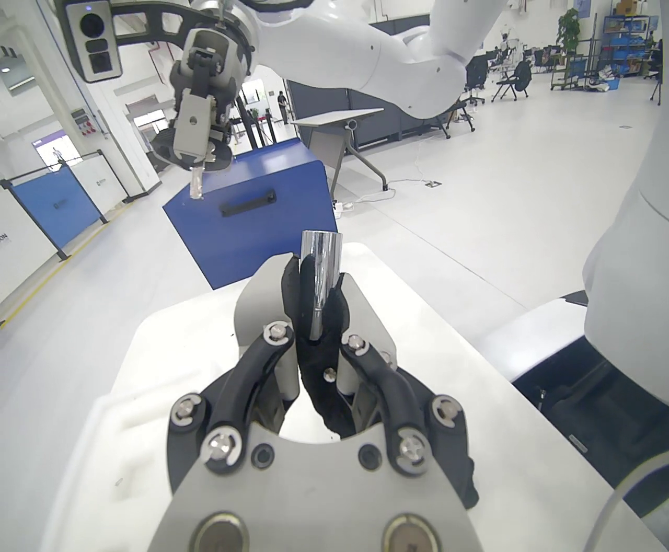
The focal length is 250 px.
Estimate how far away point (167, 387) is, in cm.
38.8
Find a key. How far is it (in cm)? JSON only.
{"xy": [197, 184], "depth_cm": 18.8}
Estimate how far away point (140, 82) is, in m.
5.08
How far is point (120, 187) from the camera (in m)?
5.15
